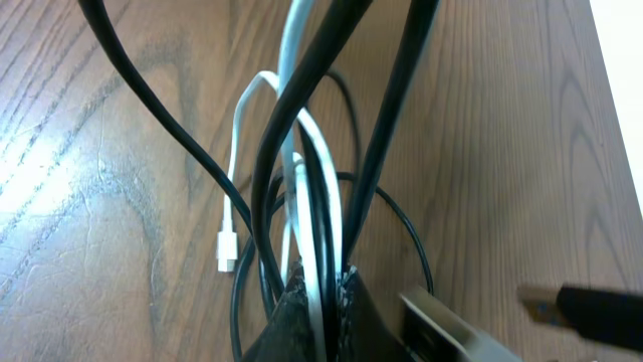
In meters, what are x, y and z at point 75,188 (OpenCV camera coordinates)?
(-0.136, 0.005, 0.181)

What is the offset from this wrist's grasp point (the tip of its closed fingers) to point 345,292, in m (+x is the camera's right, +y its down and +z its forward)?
(0.007, -0.007, -0.014)

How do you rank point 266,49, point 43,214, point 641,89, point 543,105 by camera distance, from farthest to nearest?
point 641,89 → point 543,105 → point 266,49 → point 43,214

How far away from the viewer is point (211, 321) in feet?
0.620

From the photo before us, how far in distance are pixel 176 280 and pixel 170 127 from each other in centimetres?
9.4

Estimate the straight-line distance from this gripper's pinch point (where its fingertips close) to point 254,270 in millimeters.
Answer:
122

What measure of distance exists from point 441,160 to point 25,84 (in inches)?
12.08

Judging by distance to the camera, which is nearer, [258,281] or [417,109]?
[258,281]

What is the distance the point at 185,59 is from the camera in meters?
0.229

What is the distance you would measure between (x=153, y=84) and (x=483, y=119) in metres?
0.312

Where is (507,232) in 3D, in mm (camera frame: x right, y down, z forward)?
(181, 51, 309)

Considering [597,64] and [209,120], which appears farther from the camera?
[597,64]

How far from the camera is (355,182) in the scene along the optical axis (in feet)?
0.841

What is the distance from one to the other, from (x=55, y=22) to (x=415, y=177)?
0.278 meters

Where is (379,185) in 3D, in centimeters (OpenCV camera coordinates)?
(4.9, 0.5, 26.5)

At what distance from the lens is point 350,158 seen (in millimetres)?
261

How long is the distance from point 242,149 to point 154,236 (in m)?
0.079

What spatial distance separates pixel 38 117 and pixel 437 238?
28.7 cm

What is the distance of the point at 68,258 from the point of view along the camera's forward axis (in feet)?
0.560

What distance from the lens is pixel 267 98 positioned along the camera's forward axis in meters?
0.246

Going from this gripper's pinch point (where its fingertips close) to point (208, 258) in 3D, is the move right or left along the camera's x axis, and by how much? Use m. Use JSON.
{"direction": "left", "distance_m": 0.067}

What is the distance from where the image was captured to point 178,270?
0.190 m

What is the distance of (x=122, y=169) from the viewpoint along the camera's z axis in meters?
0.193

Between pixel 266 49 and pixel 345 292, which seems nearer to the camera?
pixel 345 292

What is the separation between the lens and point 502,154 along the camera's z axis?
0.340 metres

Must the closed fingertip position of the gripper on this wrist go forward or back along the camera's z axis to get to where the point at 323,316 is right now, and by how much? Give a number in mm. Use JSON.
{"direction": "back", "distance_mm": 23}

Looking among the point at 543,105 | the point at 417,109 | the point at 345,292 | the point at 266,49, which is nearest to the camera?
the point at 345,292
